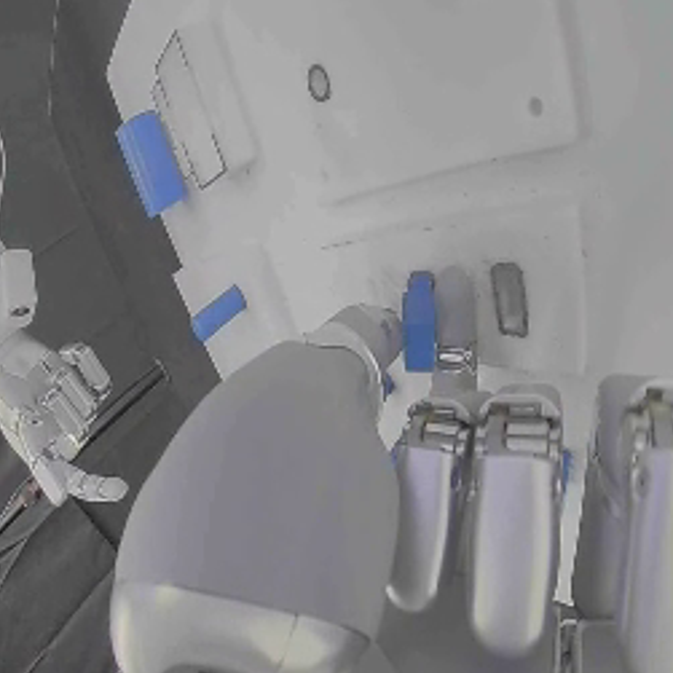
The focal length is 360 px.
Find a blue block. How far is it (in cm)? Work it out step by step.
Position in the image: (146, 148)
Opposite edges: (134, 116), (168, 206)
Span in the image = sqrt((168 - 134)^2 + (206 - 116)^2) = 96 px
Actual span ≈ 6.1 cm
Distance from the camera = focal length * actual span / span in the image = 360 * 6.1 / 96 = 22.9 cm
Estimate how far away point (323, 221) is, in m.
0.17
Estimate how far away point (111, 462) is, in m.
0.93
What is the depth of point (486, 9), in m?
0.08
